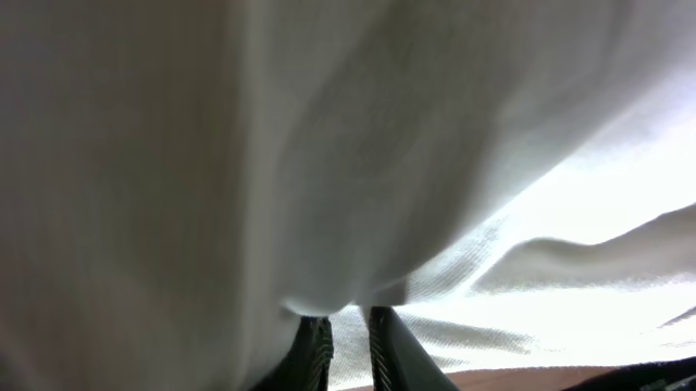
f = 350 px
which of pixel [361, 223] and pixel [468, 343] does the camera see from farther away Answer: Pixel [468, 343].
Pixel [269, 85] is how far from the camera in cm? Round it. Answer: 6 centimeters.
Please tell me the depth of pixel [542, 260] as seen from the camera. Use cm. Round it. Answer: 10 centimeters.
the camera and pixel [436, 83] less than 10 centimeters apart? Answer: Yes.
How far away from the viewer does pixel [342, 82] sit in cm? Round it. Answer: 6 centimeters.
Distance of pixel [361, 223] relative to pixel [542, 260] in cm? Round it. Answer: 6 centimeters.
